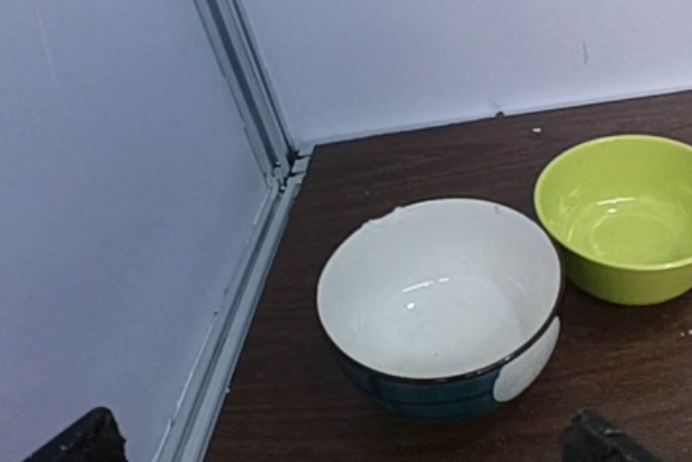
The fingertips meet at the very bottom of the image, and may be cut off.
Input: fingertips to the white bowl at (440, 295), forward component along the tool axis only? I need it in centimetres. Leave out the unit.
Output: 15.6
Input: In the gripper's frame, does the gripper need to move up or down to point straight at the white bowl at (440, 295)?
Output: down
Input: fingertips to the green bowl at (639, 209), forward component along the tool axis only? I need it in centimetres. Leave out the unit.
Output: 19.0
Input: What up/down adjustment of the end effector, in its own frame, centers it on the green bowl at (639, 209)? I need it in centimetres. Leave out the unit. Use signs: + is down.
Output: 5.0
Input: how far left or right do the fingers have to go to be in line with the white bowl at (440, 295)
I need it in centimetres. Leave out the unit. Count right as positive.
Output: 5.2
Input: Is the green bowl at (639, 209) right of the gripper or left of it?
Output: right
